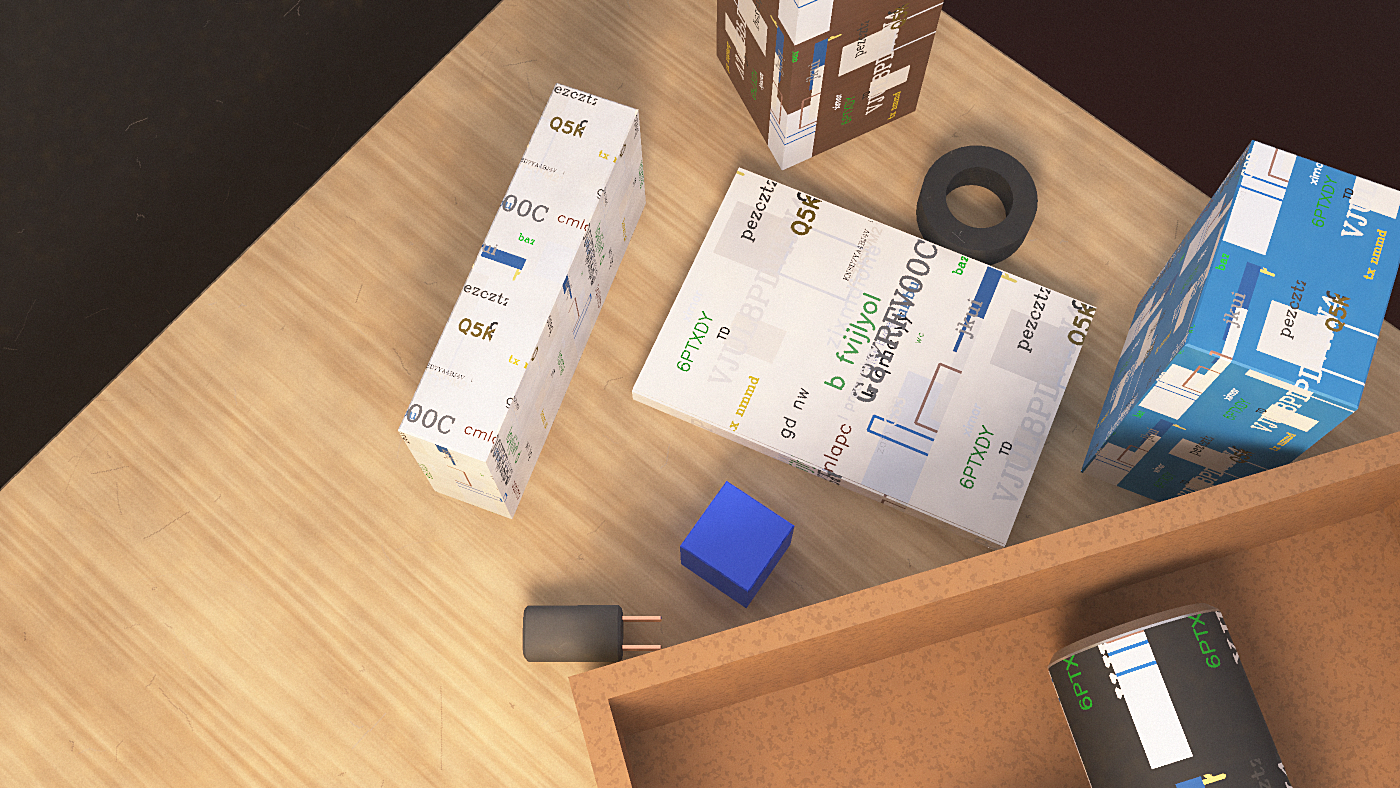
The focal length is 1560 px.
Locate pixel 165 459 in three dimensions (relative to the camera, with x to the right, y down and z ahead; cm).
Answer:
(-24.6, 3.0, 71.6)

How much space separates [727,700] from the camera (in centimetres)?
65.9

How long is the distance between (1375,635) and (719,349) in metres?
0.317

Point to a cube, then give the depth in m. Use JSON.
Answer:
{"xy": [736, 544], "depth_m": 0.666}

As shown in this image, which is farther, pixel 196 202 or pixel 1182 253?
pixel 196 202

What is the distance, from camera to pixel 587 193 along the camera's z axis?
65.7 cm

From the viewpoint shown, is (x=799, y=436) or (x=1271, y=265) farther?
(x=799, y=436)

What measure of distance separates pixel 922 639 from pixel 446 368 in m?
0.230

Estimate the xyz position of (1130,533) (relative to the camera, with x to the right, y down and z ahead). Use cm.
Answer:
(16.1, 5.2, 58.0)

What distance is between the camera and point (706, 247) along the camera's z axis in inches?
29.00

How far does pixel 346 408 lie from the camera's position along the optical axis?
28.49 inches

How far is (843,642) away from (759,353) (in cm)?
16.7

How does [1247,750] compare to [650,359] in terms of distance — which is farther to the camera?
[650,359]

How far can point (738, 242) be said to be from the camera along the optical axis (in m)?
0.737

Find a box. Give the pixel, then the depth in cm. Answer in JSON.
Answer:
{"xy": [529, 303], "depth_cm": 64.0}

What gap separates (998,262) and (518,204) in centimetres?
23.9

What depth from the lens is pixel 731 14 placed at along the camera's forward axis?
0.725 metres

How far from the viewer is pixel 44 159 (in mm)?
790

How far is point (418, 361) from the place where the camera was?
73.1 cm
